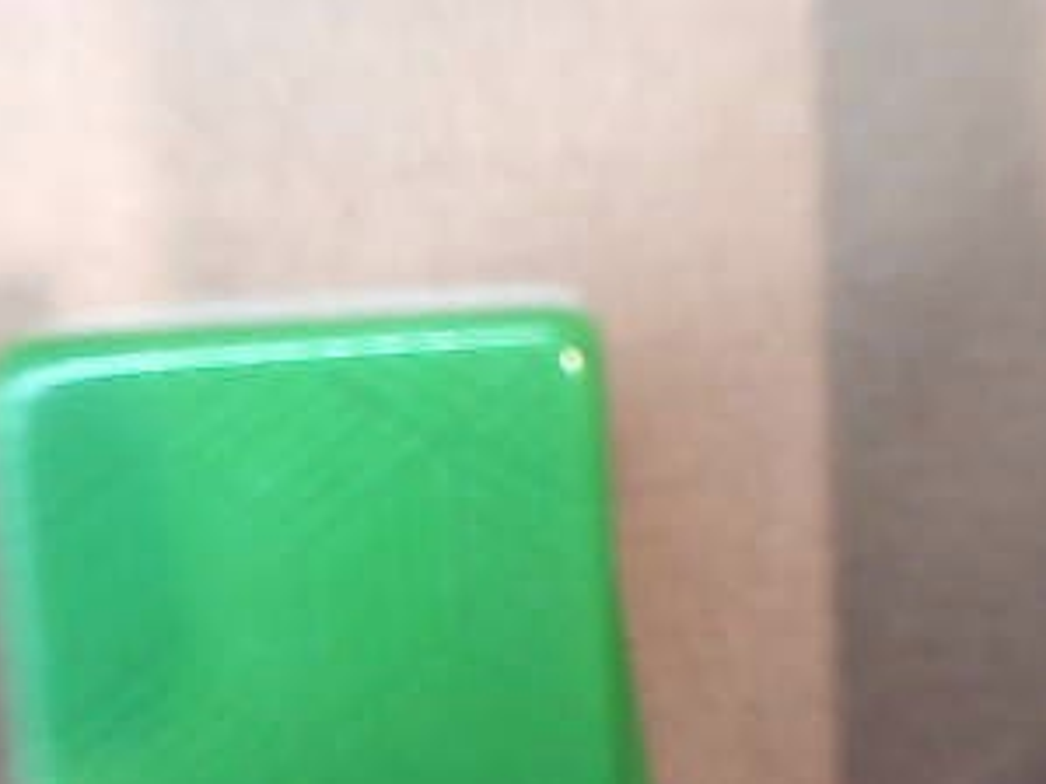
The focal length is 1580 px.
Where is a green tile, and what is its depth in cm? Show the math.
Location: (327, 694)
Opposite edges: (13, 749), (627, 670)
Apparent size = √((627 − 13)² + (749 − 670)²) = 619 px
Real size ≈ 3.1 cm
Distance from the camera = focal length × real size / apparent size = 1580 × 3.1 / 619 = 7.9 cm
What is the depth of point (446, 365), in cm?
7.6
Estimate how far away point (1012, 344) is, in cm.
12.3
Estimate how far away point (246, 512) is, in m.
0.077
